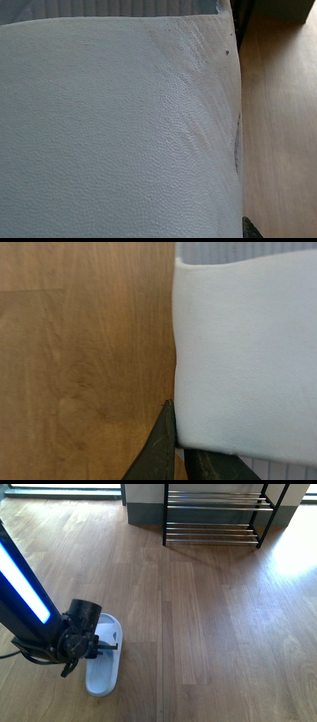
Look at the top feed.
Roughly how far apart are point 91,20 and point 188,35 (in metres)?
0.02

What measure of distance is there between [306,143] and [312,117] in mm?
96

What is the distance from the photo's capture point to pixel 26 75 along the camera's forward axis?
3.18 inches

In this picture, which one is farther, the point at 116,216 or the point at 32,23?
the point at 32,23

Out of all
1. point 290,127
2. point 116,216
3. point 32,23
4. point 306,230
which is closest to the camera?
point 116,216

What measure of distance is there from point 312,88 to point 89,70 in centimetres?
90.6

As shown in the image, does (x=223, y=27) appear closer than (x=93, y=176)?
No

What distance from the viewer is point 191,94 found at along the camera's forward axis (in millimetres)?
77

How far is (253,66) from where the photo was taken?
905mm

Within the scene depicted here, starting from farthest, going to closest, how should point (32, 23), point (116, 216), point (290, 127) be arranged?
point (290, 127)
point (32, 23)
point (116, 216)

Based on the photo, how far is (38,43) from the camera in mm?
85

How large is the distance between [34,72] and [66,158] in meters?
0.02

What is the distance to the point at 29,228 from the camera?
6.3cm

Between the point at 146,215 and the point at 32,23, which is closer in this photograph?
the point at 146,215

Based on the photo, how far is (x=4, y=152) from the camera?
71 mm

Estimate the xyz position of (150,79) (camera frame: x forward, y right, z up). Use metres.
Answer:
(0.076, -0.002, 0.008)

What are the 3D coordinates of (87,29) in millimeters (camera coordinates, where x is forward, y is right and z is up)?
(85, -16, 21)

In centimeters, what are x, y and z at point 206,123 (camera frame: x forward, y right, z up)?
(7.6, 1.1, -0.1)

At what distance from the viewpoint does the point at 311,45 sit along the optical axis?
1.03 meters

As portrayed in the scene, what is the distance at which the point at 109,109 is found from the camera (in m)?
0.07

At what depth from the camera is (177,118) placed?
0.238ft

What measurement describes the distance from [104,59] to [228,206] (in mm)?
42
